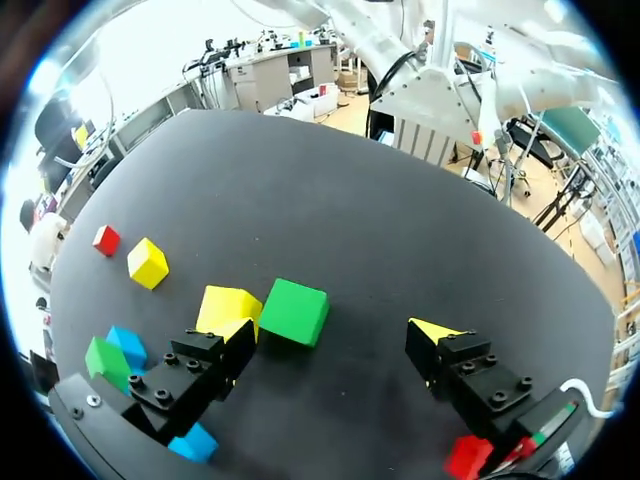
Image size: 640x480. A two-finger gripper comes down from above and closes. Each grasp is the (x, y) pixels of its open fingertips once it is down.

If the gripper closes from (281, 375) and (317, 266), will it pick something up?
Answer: Yes

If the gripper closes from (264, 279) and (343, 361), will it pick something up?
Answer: No

